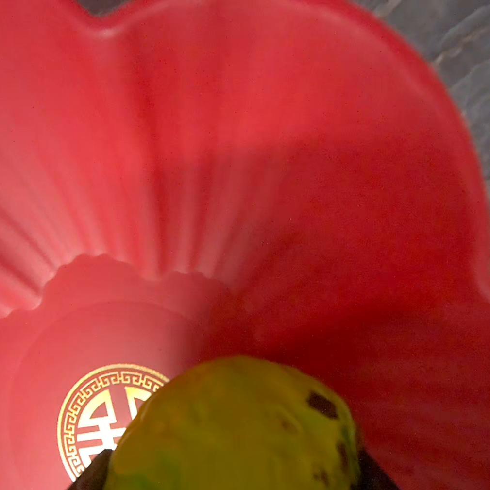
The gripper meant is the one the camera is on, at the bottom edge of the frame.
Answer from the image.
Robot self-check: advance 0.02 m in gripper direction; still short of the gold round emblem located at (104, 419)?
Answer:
yes
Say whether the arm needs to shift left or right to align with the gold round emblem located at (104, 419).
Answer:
left
